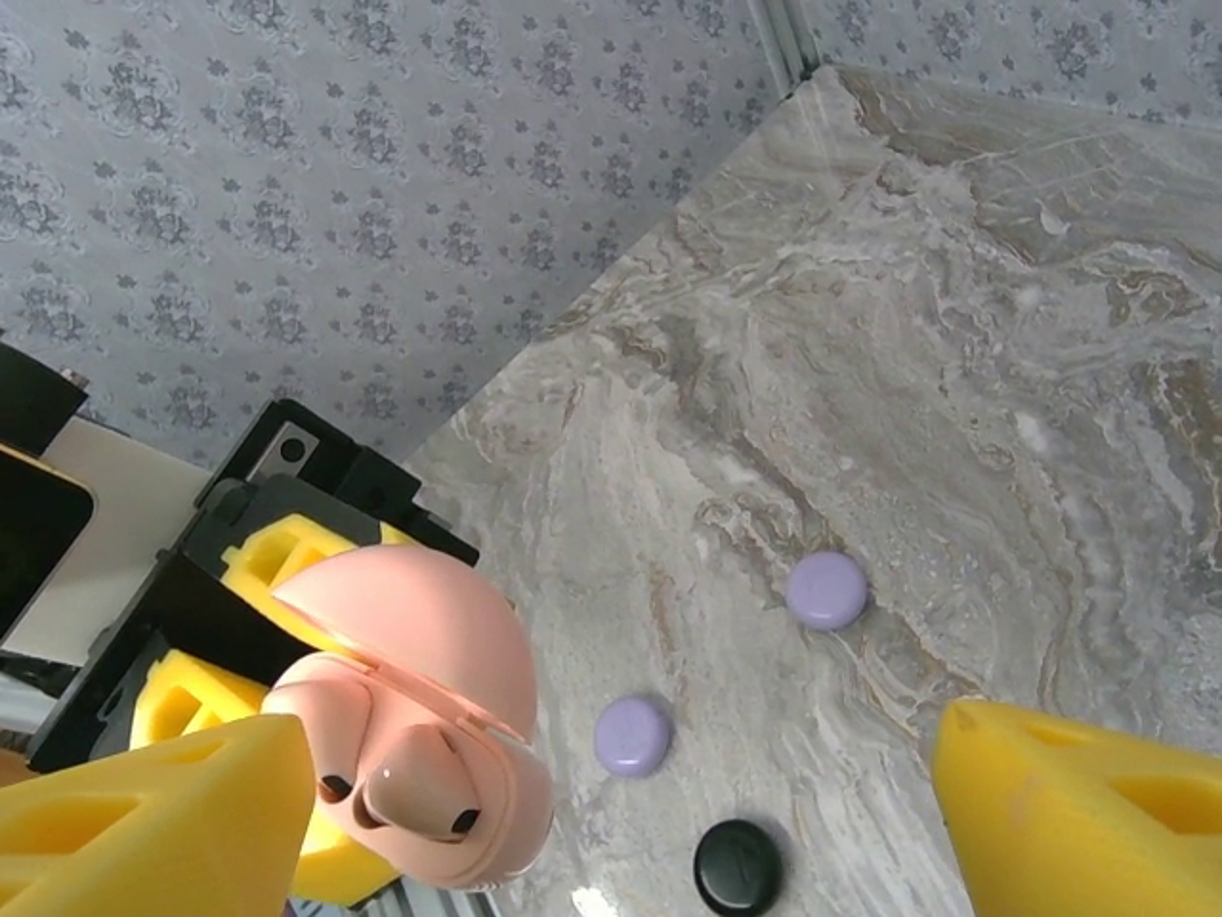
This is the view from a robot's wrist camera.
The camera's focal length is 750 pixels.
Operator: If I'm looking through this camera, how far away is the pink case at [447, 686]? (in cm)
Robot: 10.4 centimeters
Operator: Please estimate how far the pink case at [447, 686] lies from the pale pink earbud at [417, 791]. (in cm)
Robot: 1.4 centimeters
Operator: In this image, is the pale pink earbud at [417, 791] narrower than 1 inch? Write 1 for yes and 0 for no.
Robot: 1
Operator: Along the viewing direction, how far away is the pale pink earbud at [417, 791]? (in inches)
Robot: 3.8 inches
